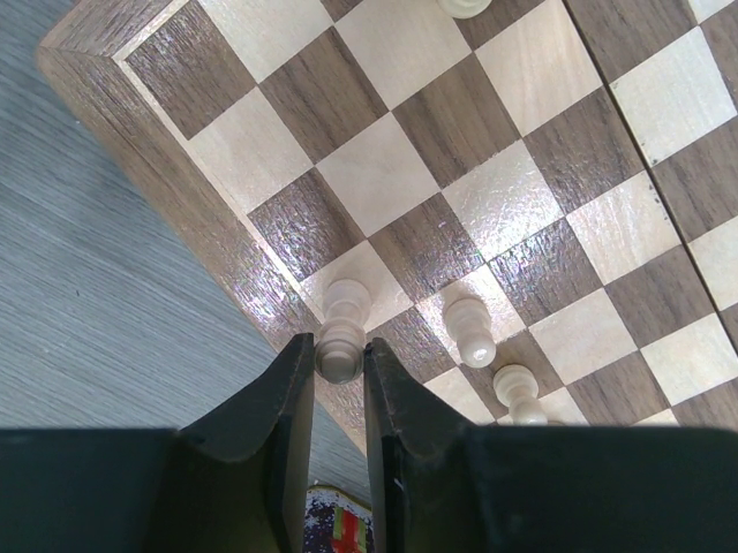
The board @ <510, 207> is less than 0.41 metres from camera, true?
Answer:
yes
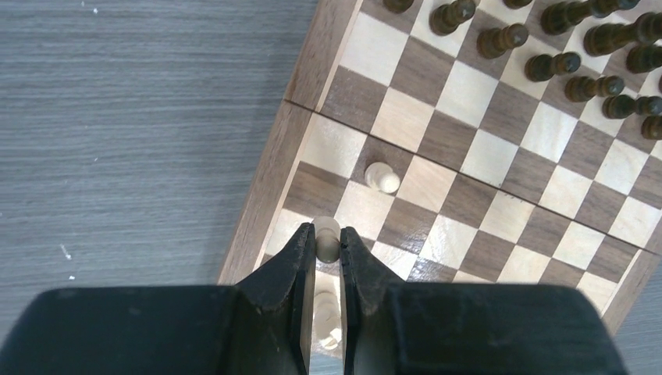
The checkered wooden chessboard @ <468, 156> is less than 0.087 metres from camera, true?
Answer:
no
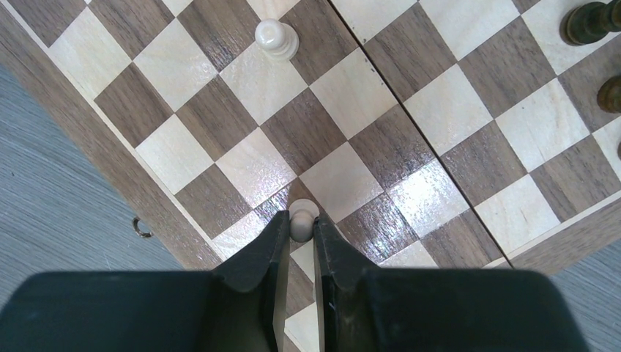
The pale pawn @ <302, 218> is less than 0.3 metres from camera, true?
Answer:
yes
